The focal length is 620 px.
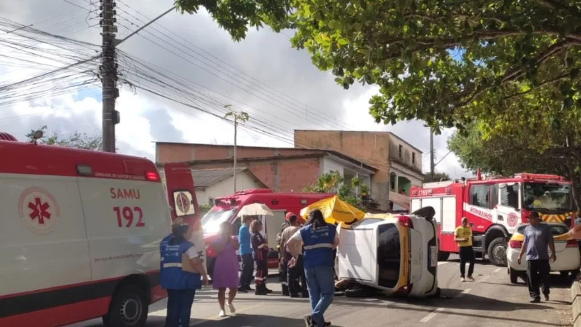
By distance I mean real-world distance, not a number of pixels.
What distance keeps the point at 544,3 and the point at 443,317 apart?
5077 mm

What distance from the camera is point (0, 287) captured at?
660 cm

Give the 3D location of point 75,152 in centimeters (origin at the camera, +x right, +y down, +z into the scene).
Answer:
(-280, -14, 807)

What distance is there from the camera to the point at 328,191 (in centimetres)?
3809

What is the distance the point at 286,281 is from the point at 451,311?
3788 mm

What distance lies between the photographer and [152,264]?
29.5 ft

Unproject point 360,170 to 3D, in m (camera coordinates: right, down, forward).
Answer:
(5.63, 0.53, 50.34)

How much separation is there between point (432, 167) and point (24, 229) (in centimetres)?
3971

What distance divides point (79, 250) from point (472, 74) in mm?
7450

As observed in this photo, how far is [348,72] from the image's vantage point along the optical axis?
9.36 meters

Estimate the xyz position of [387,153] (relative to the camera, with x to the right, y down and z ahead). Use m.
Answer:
(8.53, -0.87, 54.41)

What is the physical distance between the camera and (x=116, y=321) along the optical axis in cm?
831

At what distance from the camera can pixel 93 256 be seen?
311 inches

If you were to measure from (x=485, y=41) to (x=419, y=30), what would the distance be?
147 cm

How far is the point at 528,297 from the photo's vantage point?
12609mm

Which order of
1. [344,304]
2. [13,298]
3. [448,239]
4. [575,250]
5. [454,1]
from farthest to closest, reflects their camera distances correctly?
[448,239]
[575,250]
[344,304]
[454,1]
[13,298]

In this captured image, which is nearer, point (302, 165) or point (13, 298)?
point (13, 298)

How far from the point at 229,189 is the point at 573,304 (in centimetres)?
2975

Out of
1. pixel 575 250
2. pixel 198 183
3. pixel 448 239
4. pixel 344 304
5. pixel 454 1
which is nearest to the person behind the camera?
pixel 454 1

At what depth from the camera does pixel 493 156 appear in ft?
102

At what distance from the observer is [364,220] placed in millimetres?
12156

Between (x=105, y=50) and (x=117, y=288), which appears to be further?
(x=105, y=50)
